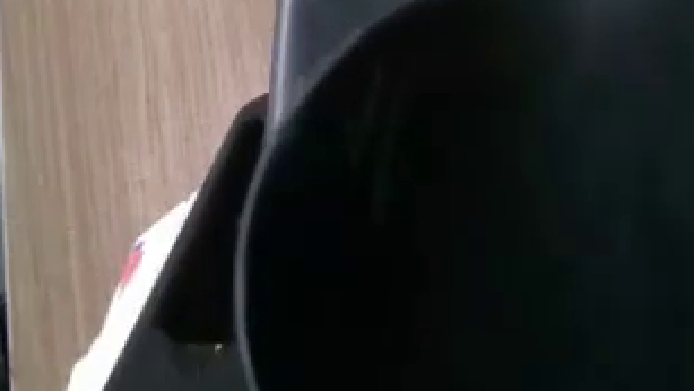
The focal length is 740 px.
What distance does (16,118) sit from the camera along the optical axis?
1.207ft

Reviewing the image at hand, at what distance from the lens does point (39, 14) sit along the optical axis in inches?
15.09

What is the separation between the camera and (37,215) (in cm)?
35.5

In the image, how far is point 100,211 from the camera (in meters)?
0.361
